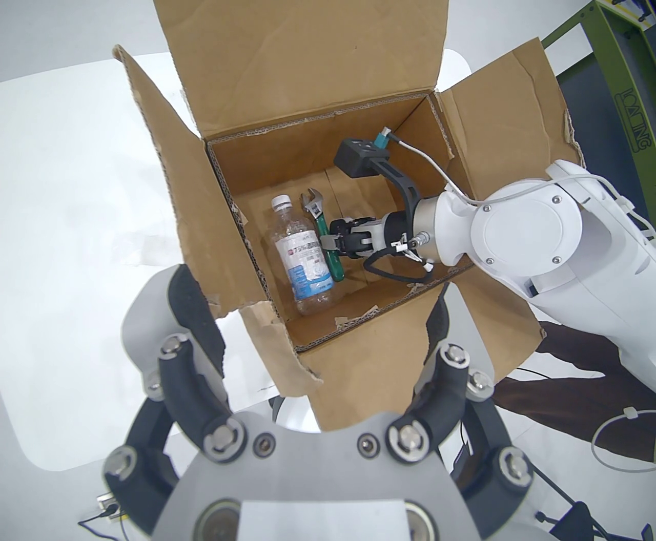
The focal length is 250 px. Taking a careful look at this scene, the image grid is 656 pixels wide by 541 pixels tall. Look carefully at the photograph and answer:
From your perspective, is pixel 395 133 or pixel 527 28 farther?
pixel 527 28

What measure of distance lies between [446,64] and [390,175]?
0.506m

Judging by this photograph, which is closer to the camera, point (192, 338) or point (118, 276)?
point (192, 338)

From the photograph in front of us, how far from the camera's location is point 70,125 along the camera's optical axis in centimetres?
33.2

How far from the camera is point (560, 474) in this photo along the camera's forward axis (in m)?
1.363

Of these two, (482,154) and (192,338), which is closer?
(192,338)

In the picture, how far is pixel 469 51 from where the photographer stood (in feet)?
4.673

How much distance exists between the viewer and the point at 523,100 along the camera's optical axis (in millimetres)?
241

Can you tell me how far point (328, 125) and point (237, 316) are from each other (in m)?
0.301

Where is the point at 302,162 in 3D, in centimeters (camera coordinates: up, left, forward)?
(16.8, 2.4, 37.2)

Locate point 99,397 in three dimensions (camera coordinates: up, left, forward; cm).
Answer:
(-17.8, 31.1, 32.5)

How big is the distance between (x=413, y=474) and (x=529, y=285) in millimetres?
241

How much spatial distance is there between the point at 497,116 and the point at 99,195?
1.767 ft

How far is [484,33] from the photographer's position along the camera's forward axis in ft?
4.881

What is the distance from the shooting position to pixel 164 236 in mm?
363

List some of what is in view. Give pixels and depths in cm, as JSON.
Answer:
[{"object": "wrench", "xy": [321, 225], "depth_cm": 39.8}]

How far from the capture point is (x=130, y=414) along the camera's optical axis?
33.5 cm

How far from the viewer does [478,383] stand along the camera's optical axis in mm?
79
